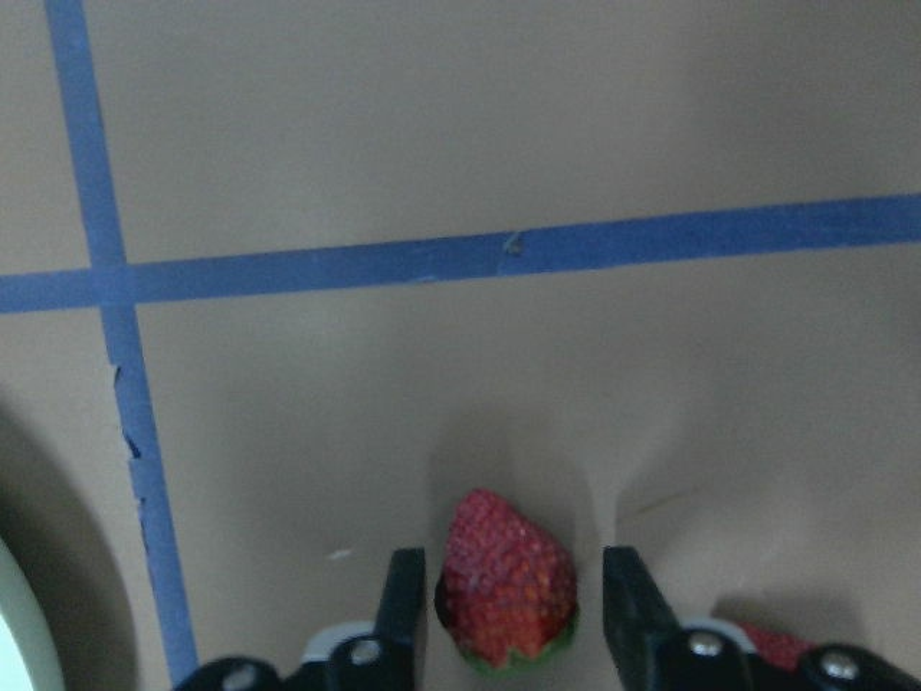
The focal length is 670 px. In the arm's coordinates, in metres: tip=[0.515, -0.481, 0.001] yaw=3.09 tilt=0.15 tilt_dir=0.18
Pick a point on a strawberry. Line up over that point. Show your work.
Strawberry: at (507, 608)
Spot straight below the gripper: (513, 588)
Gap right in the picture ≈ 0.001 m
Gap up in the picture ≈ 0.007 m, after correcting for the viewing angle (in raw pixels, the point is below the landing spot)
Picture right, in the arm's axes = (cos(yaw), sin(yaw)) = (cos(3.09), sin(3.09)) = (-0.999, 0.052)
Picture up, in the arm's axes = (-sin(yaw), cos(yaw)) = (-0.052, -0.999)
Move = gap right × picture right + gap up × picture up = 0.001 × (-0.999, 0.052) + 0.007 × (-0.052, -0.999) = (-0.001, -0.007) m
New position = tip + move = (0.515, -0.481) + (-0.001, -0.007) = (0.514, -0.488) m
Length of the move = √((-0.001)² + (-0.007)²) = 0.007 m
Lined up before the move (within 0.02 m)? 0.007 < 0.02, so yes
